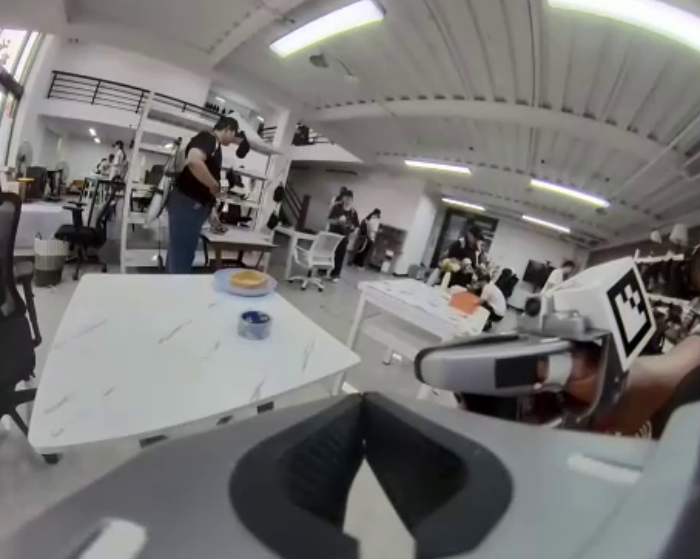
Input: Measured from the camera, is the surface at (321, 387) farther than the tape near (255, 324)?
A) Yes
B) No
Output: A
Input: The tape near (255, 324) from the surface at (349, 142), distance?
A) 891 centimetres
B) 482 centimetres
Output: B
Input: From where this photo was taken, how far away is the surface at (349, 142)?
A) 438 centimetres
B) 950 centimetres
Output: A
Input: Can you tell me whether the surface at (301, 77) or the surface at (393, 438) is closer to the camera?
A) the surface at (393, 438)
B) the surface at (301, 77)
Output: A
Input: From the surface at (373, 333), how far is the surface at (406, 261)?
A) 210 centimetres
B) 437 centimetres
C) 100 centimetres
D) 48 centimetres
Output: B
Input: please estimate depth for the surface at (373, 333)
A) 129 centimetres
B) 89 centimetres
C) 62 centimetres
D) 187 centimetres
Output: A
